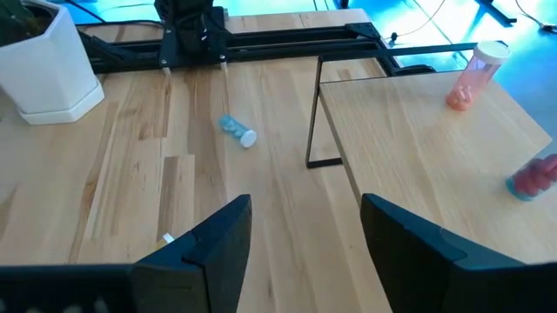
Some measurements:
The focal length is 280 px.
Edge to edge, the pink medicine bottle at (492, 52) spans 23 millimetres.
